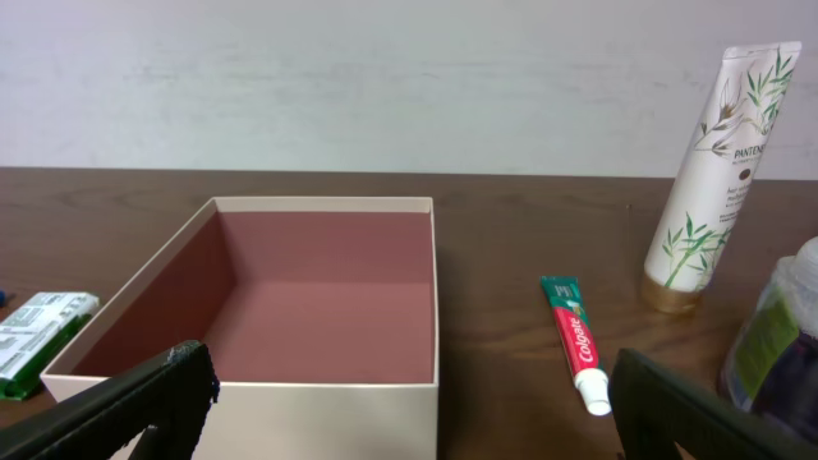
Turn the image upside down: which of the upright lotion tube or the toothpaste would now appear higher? the toothpaste
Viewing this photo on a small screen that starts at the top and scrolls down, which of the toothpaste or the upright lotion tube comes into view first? the upright lotion tube
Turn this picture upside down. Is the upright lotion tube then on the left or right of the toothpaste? left
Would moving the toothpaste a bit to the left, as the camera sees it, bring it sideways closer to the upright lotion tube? no
